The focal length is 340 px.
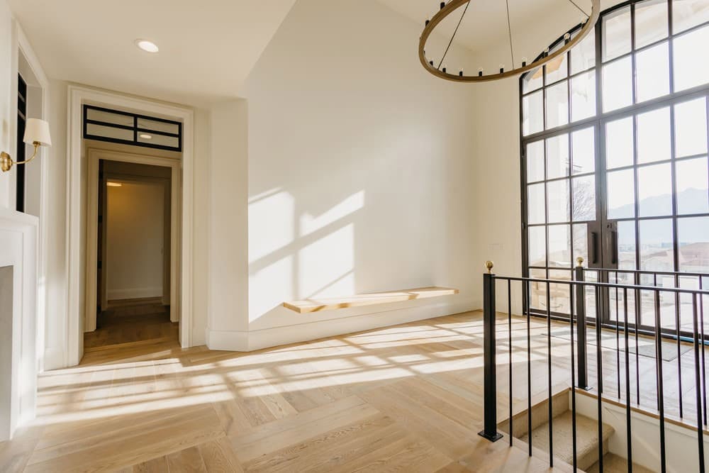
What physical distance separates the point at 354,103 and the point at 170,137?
2.16 m

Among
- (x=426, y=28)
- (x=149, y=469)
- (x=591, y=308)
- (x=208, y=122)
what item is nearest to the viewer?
(x=149, y=469)

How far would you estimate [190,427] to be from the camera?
80.5 inches

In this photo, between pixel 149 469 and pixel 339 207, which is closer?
pixel 149 469

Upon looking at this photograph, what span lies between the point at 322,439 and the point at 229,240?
221 cm

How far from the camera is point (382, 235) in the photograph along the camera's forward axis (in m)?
4.45

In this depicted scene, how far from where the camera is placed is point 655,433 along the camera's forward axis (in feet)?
7.52

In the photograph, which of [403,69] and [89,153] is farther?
[403,69]

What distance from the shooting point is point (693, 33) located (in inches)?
140

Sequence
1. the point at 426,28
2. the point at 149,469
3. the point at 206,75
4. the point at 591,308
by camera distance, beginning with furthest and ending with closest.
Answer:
the point at 591,308, the point at 206,75, the point at 426,28, the point at 149,469

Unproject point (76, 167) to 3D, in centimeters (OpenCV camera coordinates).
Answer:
(-252, -63, 306)

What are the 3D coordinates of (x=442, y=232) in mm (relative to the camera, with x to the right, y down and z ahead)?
(1323, -54, 5086)

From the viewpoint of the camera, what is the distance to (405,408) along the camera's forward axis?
7.40 feet

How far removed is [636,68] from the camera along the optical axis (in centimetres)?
397

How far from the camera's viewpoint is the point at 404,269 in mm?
4617

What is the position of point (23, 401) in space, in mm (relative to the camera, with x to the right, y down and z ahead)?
(-2051, 1024, 2088)

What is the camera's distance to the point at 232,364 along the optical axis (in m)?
3.07

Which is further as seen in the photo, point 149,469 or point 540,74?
point 540,74

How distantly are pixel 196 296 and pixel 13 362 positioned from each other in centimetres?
166

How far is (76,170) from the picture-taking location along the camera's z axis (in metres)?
3.06

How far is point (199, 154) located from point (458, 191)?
3.73 meters

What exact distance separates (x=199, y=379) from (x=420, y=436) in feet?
5.95

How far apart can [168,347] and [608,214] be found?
5.31m
